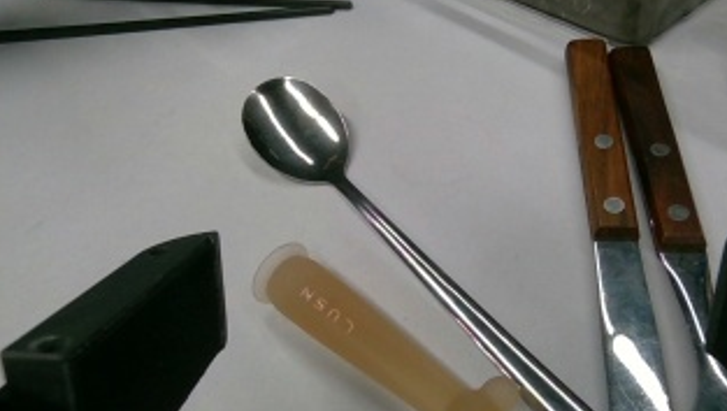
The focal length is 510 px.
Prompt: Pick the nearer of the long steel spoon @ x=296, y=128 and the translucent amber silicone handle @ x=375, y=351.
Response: the translucent amber silicone handle

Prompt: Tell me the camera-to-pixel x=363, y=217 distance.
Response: 176 mm

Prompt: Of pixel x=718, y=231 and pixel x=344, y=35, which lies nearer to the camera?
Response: pixel x=718, y=231

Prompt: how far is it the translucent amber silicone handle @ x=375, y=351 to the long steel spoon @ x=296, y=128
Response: 98 mm

